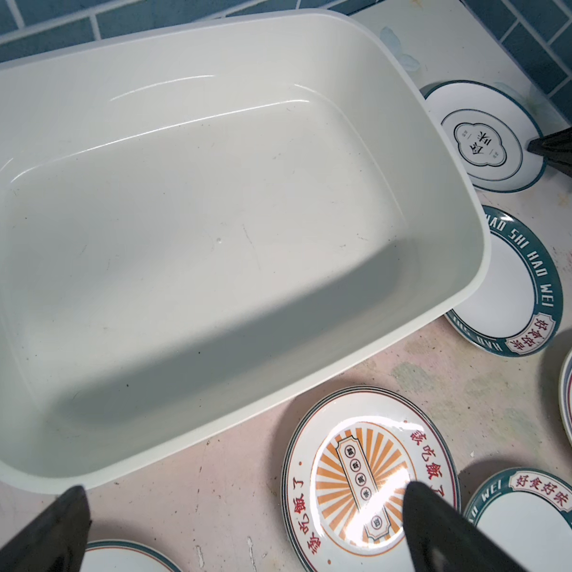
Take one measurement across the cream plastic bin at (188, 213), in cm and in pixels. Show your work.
True span ~ 33.1 cm
Edges: (95, 42), (259, 412)
Span in pixels = sqrt((259 - 95)**2 + (412 - 42)**2) = 405 px
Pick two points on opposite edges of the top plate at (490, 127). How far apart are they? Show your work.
True span ~ 17.7 cm
Edges: (460, 81), (525, 188)
Span in pixels = sqrt((525 - 460)**2 + (188 - 81)**2) = 125 px
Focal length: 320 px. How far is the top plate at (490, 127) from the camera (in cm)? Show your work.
Depth = focal length * true span / span in pixels = 320 * 17.7 / 125 = 45.3 cm
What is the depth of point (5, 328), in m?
0.284
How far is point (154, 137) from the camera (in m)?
0.362
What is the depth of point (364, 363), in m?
0.350
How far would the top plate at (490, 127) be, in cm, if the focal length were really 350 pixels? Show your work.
Depth = focal length * true span / span in pixels = 350 * 17.7 / 125 = 49.6 cm
